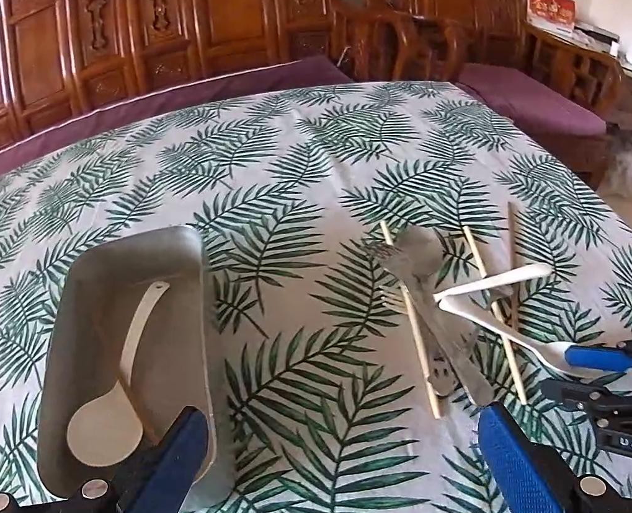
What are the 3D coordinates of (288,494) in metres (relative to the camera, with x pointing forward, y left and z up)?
(0.197, 0.019, -0.142)

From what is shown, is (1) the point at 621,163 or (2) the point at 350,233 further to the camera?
(1) the point at 621,163

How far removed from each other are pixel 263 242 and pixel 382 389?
0.181 metres

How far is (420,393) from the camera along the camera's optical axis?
0.244 m

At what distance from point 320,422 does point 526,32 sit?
5.558 feet

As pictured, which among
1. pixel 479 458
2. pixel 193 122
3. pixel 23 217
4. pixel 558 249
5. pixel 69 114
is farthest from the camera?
pixel 69 114

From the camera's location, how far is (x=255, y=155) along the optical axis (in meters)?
0.485

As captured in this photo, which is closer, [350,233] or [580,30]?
[350,233]

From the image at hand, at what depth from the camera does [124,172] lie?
0.485 m

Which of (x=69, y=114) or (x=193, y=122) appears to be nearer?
(x=193, y=122)

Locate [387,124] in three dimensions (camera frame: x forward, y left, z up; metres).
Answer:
(0.551, -0.105, 0.204)

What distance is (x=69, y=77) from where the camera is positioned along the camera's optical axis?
39.75 inches

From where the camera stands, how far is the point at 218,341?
27.0cm

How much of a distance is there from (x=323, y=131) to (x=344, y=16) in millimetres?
786

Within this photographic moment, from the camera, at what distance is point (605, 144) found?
963 millimetres

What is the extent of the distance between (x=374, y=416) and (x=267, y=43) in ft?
4.123

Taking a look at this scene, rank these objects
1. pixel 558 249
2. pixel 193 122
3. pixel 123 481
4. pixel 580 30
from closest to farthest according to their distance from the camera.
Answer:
1. pixel 123 481
2. pixel 558 249
3. pixel 193 122
4. pixel 580 30

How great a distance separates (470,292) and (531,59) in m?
1.501

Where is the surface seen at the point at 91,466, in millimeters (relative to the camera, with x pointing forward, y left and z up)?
(180, 144, -124)

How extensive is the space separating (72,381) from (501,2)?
175.8cm

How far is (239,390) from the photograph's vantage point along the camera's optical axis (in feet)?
0.825

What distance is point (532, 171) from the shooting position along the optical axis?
18.22 inches

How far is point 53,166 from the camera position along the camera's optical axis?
0.543 m
